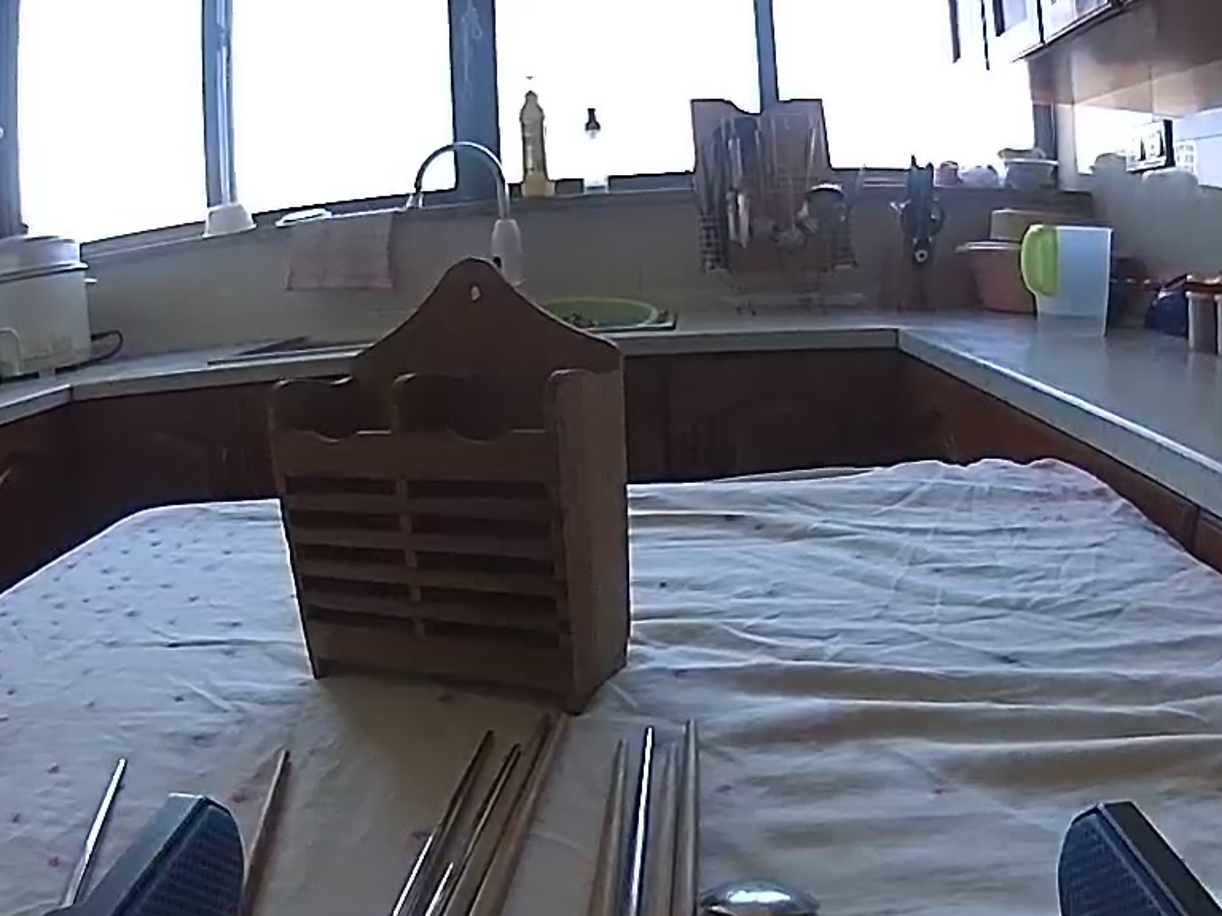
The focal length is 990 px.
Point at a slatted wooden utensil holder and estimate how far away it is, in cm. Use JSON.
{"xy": [451, 480], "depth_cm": 38.9}
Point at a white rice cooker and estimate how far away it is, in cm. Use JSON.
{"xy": [35, 277], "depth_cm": 172.3}
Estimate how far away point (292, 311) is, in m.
2.024
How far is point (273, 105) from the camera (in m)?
2.102
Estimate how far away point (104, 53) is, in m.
2.047
